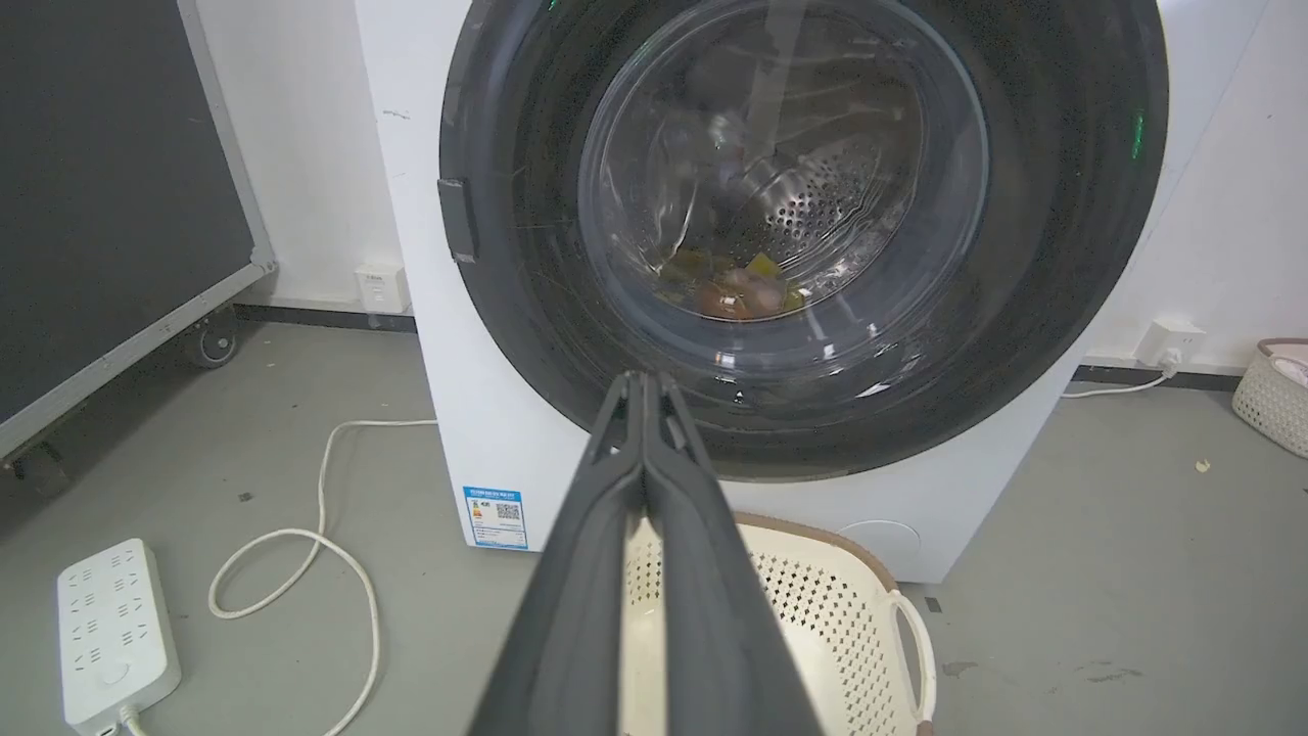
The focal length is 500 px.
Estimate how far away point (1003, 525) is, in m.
0.748
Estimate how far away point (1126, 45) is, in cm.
27.3
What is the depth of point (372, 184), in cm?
96.7
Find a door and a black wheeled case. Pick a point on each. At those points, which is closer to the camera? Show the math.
Door: pixel (1032, 337), depth: about 38.2 cm
Black wheeled case: pixel (113, 194), depth: about 72.4 cm
Depths: 38.2 < 72.4
Closer to the camera: door
